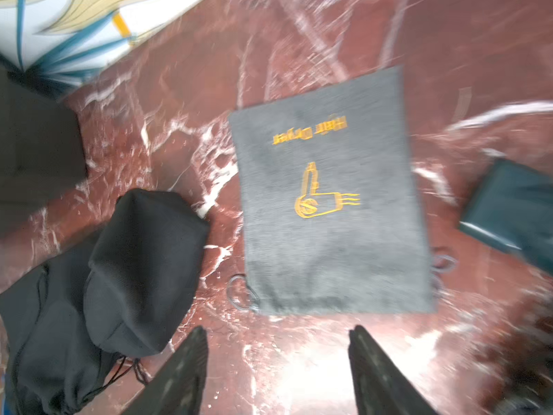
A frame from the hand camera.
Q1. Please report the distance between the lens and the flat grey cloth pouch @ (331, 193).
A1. 11.0 inches

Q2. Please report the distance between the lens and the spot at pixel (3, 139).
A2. 12.4 inches

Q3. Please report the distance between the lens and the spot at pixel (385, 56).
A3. 10.7 inches

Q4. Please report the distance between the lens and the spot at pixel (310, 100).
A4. 11.6 inches

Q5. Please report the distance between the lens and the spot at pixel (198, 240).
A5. 12.1 inches

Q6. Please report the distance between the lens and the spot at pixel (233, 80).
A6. 13.3 inches

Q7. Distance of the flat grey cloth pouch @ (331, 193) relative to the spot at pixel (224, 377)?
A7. 10.3 inches

